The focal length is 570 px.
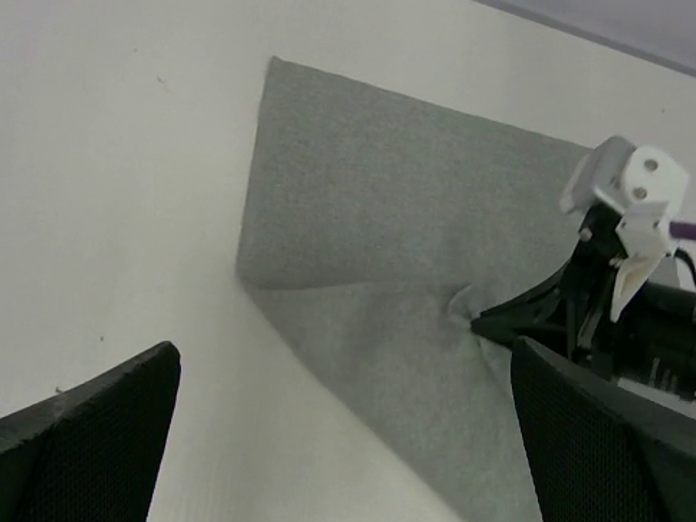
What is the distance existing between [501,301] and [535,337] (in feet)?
0.638

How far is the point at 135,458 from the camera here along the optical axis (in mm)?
117

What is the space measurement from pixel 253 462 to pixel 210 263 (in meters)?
0.162

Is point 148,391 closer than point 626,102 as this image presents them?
Yes

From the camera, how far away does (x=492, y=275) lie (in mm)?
555

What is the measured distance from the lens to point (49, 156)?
45.0 cm

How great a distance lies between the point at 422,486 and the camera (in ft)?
1.525

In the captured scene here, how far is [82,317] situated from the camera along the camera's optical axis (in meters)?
0.420

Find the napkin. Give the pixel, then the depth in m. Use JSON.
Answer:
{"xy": [367, 212], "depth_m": 0.532}

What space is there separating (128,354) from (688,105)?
0.757 m

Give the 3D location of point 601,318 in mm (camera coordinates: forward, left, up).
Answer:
(294, -133, -30)

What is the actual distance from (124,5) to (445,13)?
350 millimetres

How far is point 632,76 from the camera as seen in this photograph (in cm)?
73.3

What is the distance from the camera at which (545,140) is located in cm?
64.2

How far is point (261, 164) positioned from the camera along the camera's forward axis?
511mm

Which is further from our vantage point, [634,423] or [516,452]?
[516,452]

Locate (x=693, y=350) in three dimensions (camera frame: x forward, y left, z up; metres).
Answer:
(0.286, -0.177, -0.046)

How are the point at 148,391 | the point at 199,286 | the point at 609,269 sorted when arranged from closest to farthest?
the point at 148,391 < the point at 609,269 < the point at 199,286
